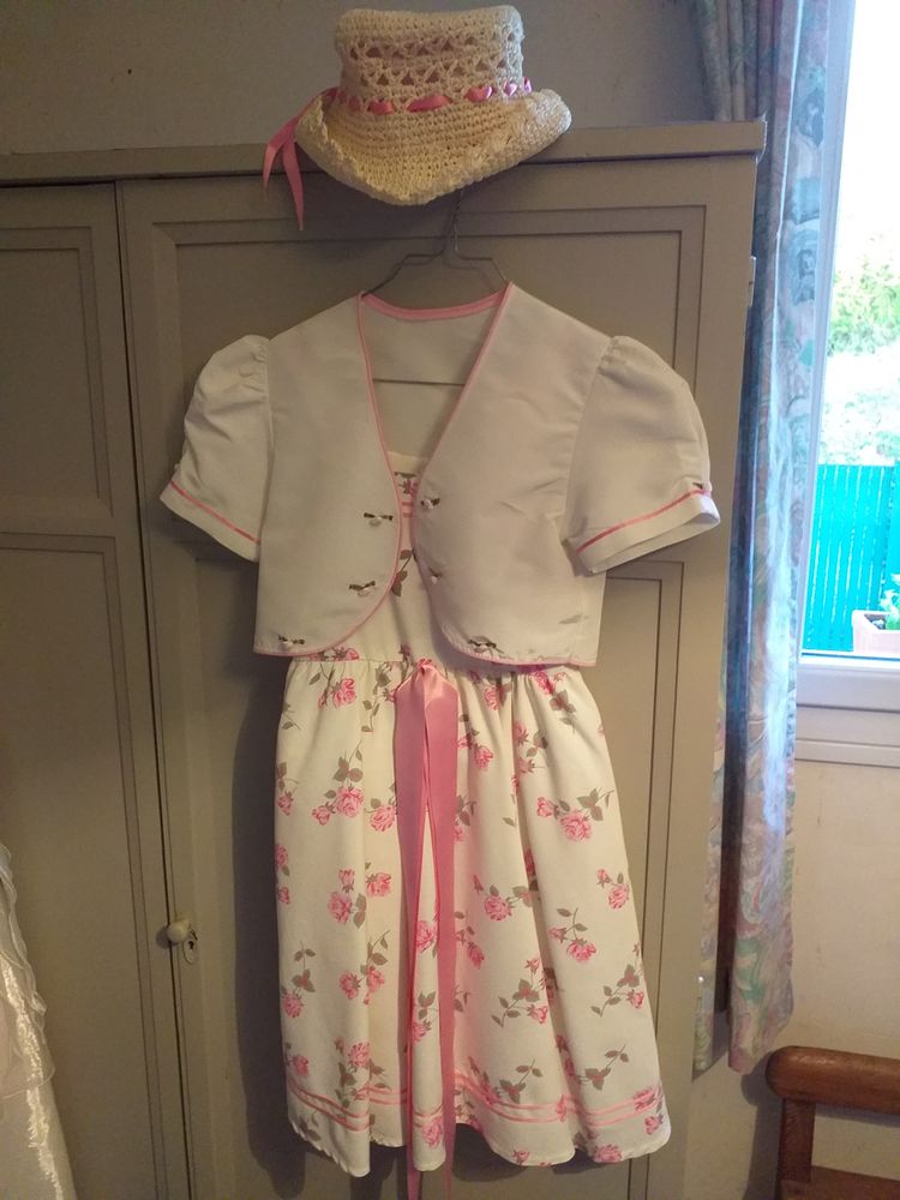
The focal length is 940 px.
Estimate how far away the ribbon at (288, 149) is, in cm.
94.0
